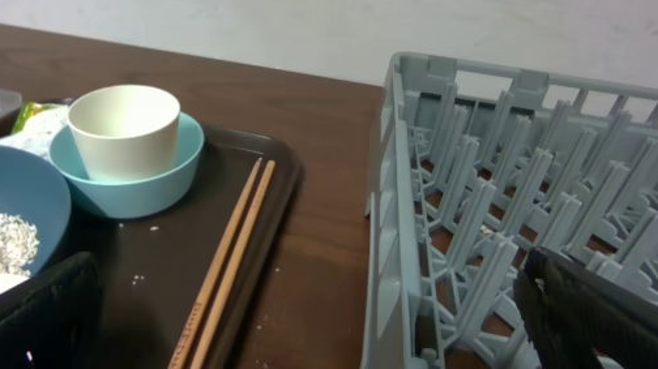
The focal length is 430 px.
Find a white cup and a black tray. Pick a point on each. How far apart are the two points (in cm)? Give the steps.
White cup: at (125, 115), depth ≈ 33.0 cm
Black tray: at (166, 256), depth ≈ 30.4 cm
Gap across the image ≈ 11.0 cm
Depth gap = 33.0 - 30.4 = 2.6 cm
Total distance = √(gap across the image² + depth gap²) = √(11.0² + 2.6²) = 11.3 cm
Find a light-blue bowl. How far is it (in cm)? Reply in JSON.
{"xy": [128, 200], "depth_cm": 30.2}
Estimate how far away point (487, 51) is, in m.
0.566
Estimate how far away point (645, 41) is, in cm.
52.6
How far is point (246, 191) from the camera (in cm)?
36.7
